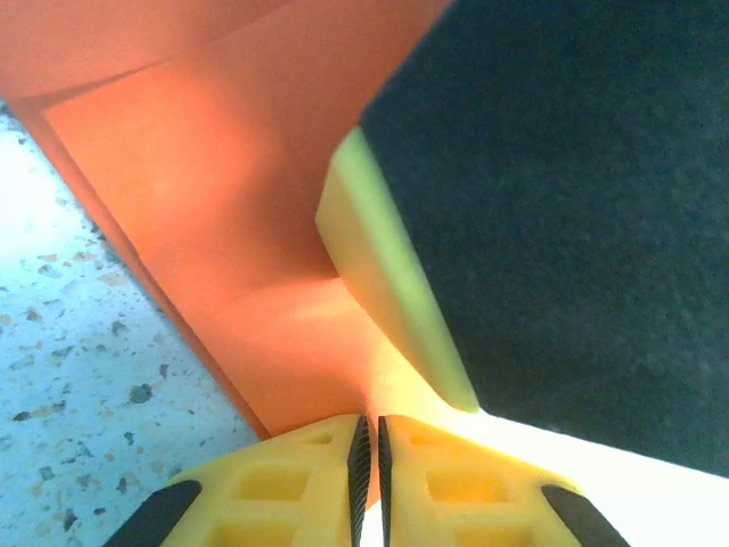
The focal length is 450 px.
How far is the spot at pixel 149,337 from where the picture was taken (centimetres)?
7.7 centimetres or so.

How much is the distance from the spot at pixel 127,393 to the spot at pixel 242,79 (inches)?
My estimate is 2.4 inches.

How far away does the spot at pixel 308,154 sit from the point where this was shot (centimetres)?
I'd estimate 8.6 centimetres.

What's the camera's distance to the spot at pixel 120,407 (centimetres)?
Its depth is about 7.6 centimetres.

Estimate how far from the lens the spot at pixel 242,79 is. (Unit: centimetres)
8.1 centimetres, roughly.

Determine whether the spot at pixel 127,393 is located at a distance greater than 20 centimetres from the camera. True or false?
False.

